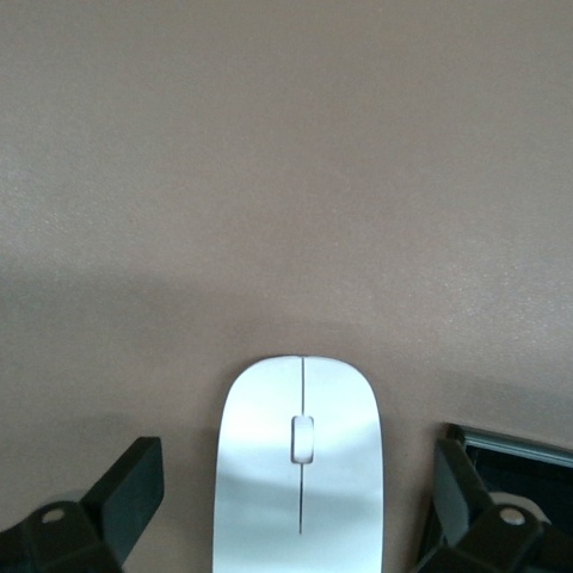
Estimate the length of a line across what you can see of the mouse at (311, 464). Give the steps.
Real size ~ 5.3 cm
Edge pixels: (217, 464), (382, 464)
Apparent size = 382 - 217 = 165 px
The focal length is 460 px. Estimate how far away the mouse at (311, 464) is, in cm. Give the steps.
Distance from the camera = focal length * real size / apparent size = 460 * 5.3 / 165 = 14.8 cm
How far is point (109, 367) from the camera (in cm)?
16.6
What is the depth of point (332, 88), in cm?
17.6
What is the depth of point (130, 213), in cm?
16.8
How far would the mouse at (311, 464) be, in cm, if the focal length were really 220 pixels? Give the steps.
Distance from the camera = focal length * real size / apparent size = 220 * 5.3 / 165 = 7.1 cm
